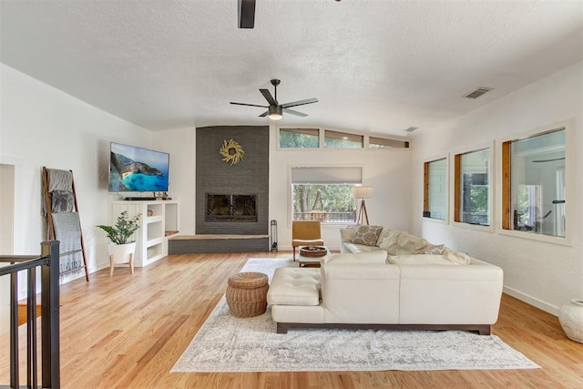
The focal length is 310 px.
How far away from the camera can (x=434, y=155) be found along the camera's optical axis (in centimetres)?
627

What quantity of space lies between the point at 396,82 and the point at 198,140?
4954 mm

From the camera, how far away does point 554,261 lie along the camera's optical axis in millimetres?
3441

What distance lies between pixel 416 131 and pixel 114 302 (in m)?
6.26

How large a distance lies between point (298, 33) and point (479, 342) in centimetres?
329

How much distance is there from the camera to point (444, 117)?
17.7 feet

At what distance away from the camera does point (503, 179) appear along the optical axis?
169 inches

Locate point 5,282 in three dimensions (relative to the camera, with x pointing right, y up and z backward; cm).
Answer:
(-332, -103, -361)

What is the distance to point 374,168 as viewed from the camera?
7445 mm

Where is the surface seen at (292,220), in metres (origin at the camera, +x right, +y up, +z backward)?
(0.03, -0.61, -7.49)

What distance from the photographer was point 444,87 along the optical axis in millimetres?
4098

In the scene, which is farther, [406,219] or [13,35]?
[406,219]

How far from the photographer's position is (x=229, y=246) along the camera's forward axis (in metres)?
7.08

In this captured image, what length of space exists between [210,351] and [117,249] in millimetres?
3299

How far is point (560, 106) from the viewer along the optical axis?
3.40 metres

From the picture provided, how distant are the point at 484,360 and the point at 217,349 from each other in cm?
217

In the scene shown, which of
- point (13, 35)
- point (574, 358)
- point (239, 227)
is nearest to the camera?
point (574, 358)

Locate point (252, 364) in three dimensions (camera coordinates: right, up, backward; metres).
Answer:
(-0.30, -1.31, -2.40)

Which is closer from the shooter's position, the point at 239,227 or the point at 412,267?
the point at 412,267

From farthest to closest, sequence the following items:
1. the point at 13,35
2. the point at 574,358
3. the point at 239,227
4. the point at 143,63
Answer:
1. the point at 239,227
2. the point at 143,63
3. the point at 13,35
4. the point at 574,358

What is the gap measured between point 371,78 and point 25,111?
442 centimetres

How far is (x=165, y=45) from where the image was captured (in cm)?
325

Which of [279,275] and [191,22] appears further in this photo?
[279,275]
